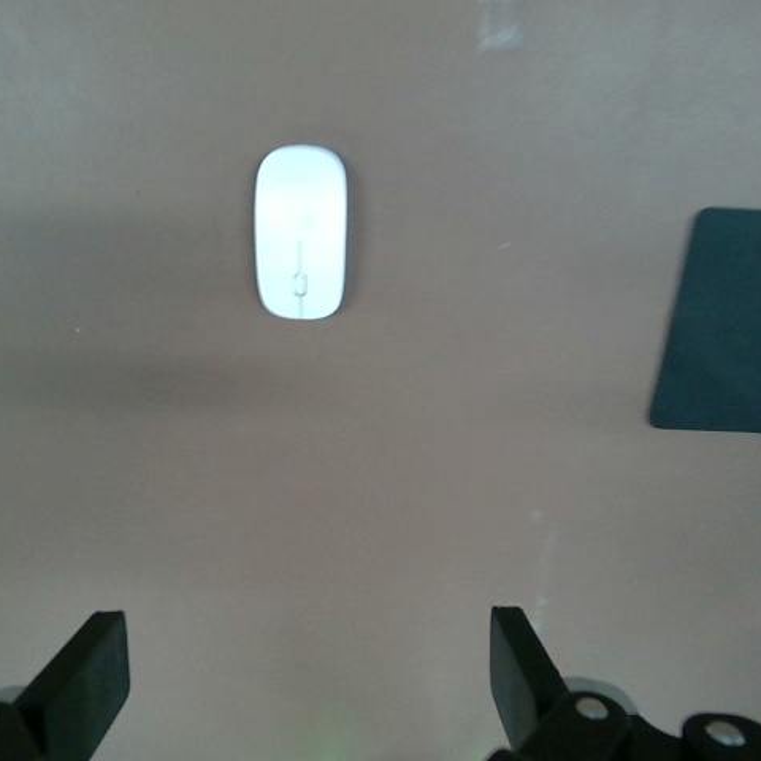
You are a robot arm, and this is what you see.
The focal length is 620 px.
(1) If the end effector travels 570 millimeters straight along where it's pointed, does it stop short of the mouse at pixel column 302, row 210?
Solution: no
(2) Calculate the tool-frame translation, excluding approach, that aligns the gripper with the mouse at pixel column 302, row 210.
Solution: left 2.1 centimeters, up 15.5 centimeters
